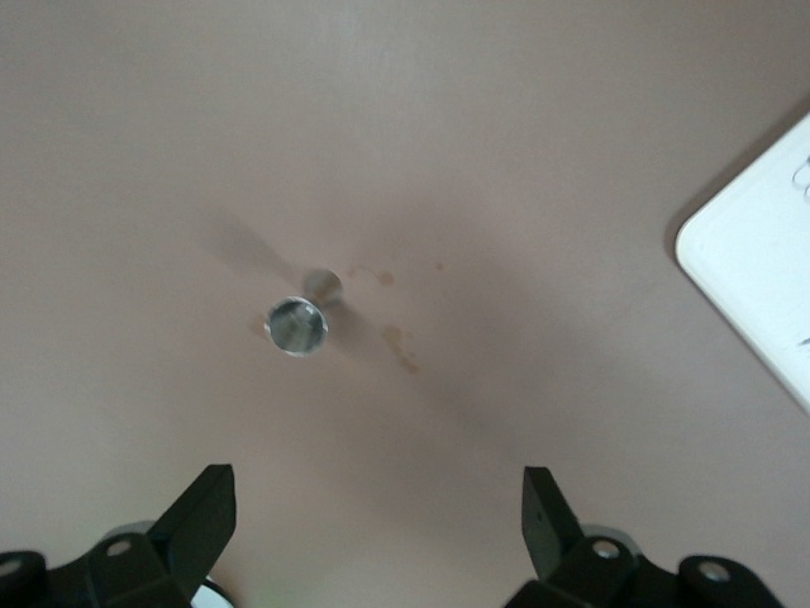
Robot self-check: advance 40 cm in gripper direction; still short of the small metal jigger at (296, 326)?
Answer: No
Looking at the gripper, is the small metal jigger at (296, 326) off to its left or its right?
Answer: left
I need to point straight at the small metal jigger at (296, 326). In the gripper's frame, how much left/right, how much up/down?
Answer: Left by 8.0 cm, then up by 2.8 cm
